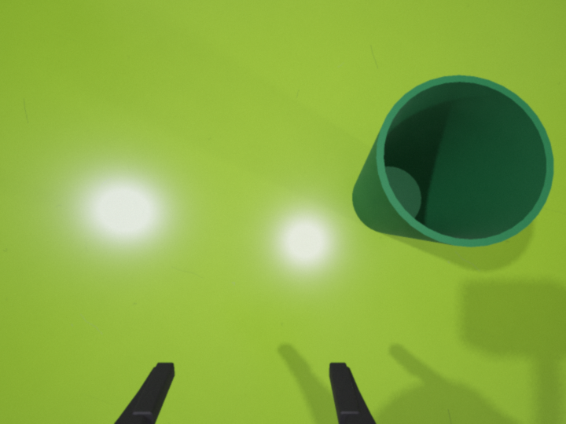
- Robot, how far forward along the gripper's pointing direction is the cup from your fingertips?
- 71 millimeters
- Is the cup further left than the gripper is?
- No
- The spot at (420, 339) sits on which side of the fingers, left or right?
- Right
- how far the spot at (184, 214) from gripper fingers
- 127 millimeters
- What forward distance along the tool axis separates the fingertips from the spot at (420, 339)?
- 74 millimeters
